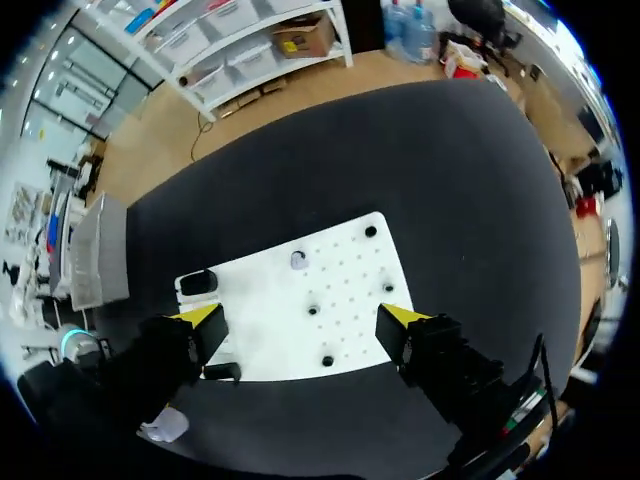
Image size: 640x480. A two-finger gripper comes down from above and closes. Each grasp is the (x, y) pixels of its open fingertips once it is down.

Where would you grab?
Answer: [[287, 255], [315, 268]]

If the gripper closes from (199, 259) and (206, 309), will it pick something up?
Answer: Yes

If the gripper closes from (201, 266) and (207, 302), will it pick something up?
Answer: Yes

